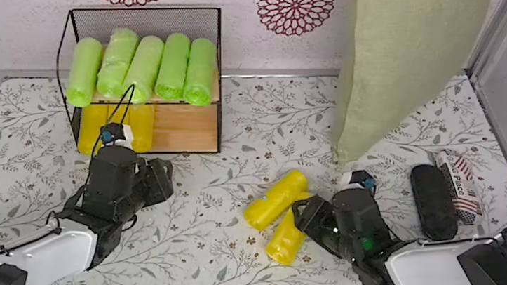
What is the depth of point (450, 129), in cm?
113.1
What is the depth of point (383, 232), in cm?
76.5
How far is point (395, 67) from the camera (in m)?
0.905
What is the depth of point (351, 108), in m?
0.993
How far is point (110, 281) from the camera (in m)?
0.917
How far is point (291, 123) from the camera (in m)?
1.152
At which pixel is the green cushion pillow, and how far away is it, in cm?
(412, 26), 86.2 cm
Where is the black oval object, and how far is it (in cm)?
(434, 199), 99.8 cm
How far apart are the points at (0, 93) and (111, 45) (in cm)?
36.6
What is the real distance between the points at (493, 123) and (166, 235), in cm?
80.4
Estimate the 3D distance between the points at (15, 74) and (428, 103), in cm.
96.9
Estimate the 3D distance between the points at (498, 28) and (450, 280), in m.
0.779
